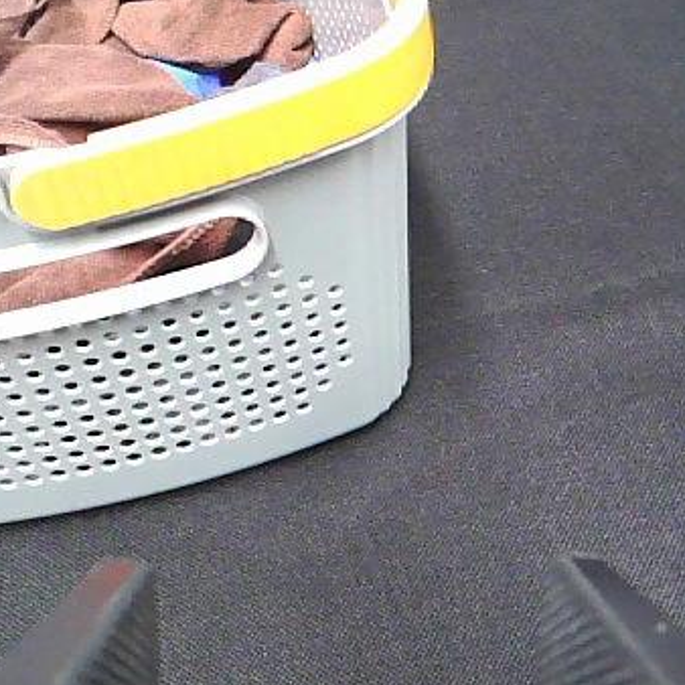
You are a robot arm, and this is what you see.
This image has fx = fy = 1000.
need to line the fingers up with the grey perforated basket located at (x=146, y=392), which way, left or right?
Left, judging by the image.
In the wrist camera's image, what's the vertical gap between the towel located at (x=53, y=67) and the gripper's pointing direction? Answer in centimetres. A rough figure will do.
Approximately 4 cm up.
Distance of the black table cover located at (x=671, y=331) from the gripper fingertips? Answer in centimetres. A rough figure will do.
It measures 38 cm.
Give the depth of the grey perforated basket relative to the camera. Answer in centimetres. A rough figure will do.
About 38 cm from the camera.
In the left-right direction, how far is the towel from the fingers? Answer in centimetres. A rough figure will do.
It's 13 cm to the left.
